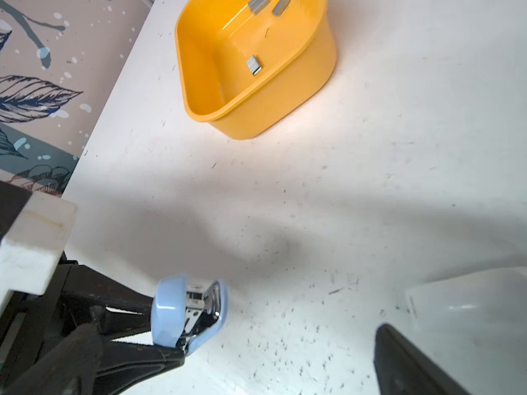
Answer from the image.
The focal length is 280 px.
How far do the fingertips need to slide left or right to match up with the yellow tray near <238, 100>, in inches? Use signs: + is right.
0.2

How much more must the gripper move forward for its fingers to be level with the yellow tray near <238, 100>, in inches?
7.3

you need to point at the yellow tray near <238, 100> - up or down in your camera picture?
up

